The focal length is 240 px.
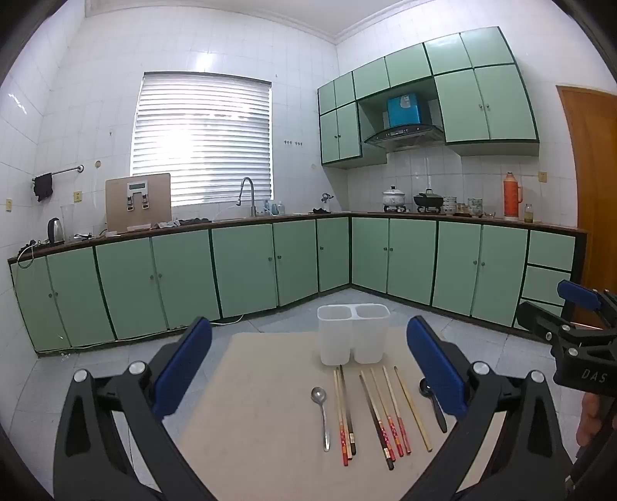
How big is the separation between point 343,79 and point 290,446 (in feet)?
9.773

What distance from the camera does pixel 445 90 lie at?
133.1cm

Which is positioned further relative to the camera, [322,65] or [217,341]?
[322,65]

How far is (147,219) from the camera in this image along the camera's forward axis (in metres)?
1.434

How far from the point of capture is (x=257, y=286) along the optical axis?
5.906 feet

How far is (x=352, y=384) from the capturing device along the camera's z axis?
414 mm

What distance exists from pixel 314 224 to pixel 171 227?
1.196 m

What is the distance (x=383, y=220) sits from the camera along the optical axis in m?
2.031

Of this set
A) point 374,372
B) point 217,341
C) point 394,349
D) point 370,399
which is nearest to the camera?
point 370,399

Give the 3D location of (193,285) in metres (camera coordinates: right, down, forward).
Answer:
(-0.818, 0.228, 1.517)

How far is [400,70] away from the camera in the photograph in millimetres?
1591

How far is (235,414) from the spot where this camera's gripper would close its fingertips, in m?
0.345

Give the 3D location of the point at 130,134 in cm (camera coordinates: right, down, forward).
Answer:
(-157.3, -104.4, 143.5)

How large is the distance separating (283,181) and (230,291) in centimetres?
134.7

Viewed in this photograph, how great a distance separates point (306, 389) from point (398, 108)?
240.3 cm

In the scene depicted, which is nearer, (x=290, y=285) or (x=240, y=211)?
(x=290, y=285)

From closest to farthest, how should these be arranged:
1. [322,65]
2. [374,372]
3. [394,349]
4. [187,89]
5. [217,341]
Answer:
[374,372]
[394,349]
[217,341]
[187,89]
[322,65]

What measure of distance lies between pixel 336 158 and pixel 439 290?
5.781 ft

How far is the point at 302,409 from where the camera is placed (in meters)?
0.354

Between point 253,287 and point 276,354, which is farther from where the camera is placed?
point 253,287

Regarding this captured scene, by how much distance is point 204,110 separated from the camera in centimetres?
183.0

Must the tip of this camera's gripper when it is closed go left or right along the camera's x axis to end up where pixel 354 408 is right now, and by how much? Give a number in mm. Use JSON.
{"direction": "right", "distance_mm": 79}

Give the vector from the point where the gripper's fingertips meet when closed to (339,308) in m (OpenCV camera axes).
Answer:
(0.067, 0.089, 0.391)

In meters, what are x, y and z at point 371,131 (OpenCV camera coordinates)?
(0.659, -1.317, 2.270)

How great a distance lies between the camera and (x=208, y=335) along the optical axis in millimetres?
112

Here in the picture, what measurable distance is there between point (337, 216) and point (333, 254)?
0.377m

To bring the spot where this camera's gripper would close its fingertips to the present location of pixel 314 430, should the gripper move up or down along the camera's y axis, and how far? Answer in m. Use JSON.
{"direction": "down", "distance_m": 0.249}
